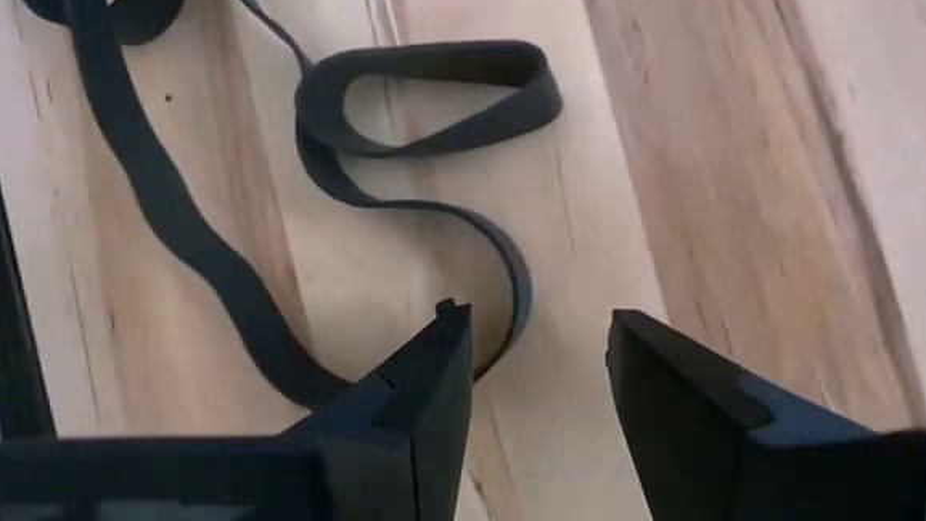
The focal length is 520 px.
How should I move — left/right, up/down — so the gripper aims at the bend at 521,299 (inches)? 0.2 inches left; 0.0 inches up
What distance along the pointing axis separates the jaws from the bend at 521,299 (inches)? about 0.3 inches
